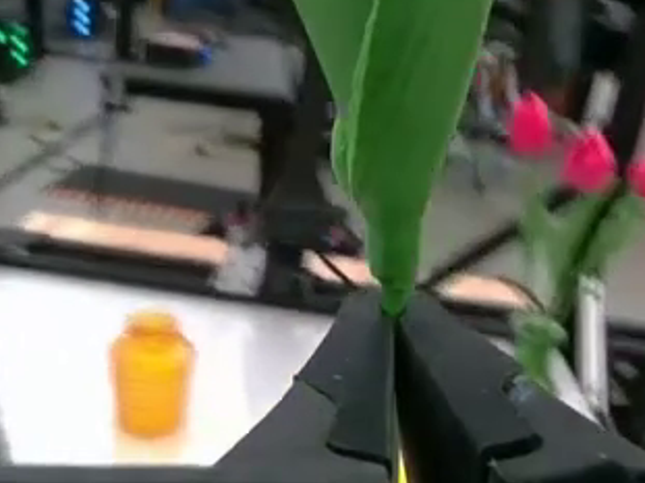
The tulip located at 590,160 width?
(A) 8 centimeters
(B) 15 centimeters
(C) 4 centimeters
-> (C) 4 centimeters
